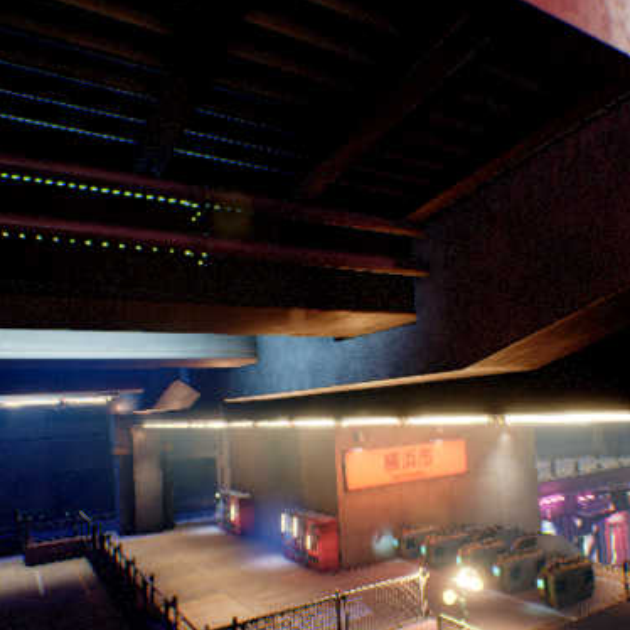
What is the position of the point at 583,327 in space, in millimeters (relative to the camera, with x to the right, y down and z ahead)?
(3020, 158, 5954)

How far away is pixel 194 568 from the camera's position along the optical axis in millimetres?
22105

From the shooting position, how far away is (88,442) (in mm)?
39886

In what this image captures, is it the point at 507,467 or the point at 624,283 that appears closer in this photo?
the point at 624,283

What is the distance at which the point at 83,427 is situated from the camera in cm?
3943

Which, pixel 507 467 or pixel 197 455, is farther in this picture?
pixel 197 455

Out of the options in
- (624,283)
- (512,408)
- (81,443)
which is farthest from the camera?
(81,443)

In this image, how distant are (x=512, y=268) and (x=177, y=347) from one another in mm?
7363

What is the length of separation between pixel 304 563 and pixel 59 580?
10165 millimetres

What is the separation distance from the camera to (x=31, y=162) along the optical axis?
16.7ft

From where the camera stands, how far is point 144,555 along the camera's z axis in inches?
983

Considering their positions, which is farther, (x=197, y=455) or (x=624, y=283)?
(x=197, y=455)

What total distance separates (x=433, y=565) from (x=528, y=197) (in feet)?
58.6

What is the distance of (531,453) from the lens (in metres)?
27.0

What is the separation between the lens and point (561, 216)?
5.56m

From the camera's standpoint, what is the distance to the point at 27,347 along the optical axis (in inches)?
391

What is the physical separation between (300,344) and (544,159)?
18.8 feet

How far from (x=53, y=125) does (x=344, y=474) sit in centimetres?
1826

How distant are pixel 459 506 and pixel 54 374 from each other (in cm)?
1801

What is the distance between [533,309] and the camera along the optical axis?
578cm

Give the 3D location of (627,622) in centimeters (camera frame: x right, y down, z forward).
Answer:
(873, 858, 1386)

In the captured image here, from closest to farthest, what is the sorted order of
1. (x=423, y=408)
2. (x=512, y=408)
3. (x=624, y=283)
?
(x=624, y=283) → (x=512, y=408) → (x=423, y=408)

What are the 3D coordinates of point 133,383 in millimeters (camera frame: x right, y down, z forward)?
(-7139, 2784, 21459)
